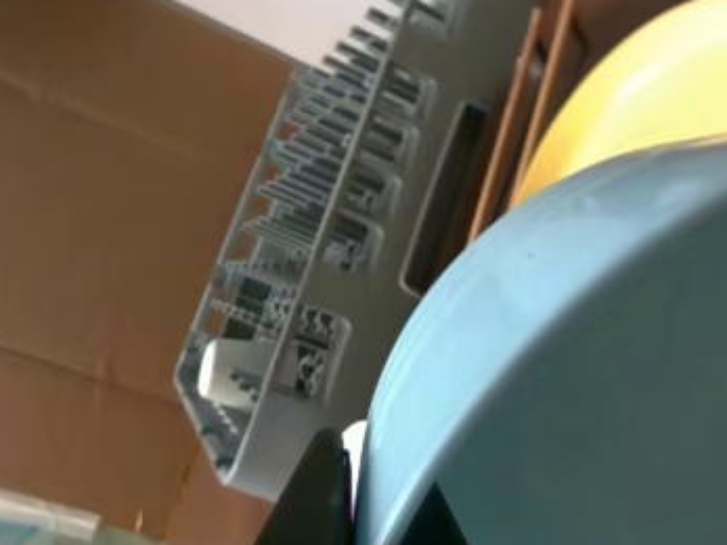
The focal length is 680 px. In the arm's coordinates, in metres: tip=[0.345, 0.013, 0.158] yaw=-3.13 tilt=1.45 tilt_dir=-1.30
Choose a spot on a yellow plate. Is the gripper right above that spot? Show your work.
Yellow plate: at (665, 93)
Going straight down, the gripper lands at: (555, 537)
Error right in the picture ≈ -0.001 m
Error up in the picture ≈ 0.244 m
Picture right, in the arm's axes = (cos(yaw), sin(yaw)) = (cos(-3.13), sin(-3.13)) = (-1.000, -0.012)
Picture up, in the arm's axes = (-sin(yaw), cos(yaw)) = (0.012, -1.000)
Move = error right * picture right + error up * picture up = -0.001 * (-1.000, -0.012) + 0.244 * (0.012, -1.000) = (0.004, -0.244) m
Goal = tip + move = (0.345, 0.013) + (0.004, -0.244) = (0.349, -0.231) m
Distance to move = sqrt(0.004^2 + (-0.244)^2) = 0.244 m
Lined up (within 0.02 m)? 0.244 >= 0.02, so no
